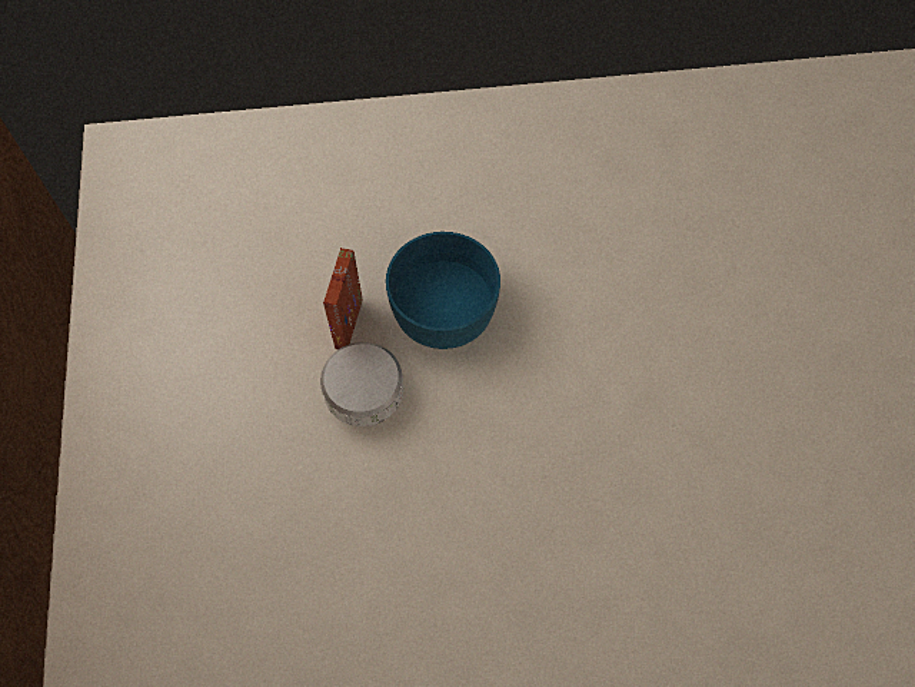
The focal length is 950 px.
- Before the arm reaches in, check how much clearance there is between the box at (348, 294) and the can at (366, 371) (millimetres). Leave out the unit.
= 8
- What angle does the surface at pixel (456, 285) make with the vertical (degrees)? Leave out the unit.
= 90
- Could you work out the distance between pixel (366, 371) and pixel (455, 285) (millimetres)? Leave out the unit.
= 154
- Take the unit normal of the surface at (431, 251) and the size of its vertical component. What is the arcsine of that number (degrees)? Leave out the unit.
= 6
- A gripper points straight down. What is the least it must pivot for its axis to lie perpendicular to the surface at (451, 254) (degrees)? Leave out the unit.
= 82
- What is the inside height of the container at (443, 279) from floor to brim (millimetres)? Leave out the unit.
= 49
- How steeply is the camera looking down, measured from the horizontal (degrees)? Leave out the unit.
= 63
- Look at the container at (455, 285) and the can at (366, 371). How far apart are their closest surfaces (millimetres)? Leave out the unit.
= 32
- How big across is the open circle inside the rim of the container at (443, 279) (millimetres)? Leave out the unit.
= 116
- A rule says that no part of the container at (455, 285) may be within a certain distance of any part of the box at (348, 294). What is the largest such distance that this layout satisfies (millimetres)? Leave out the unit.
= 29
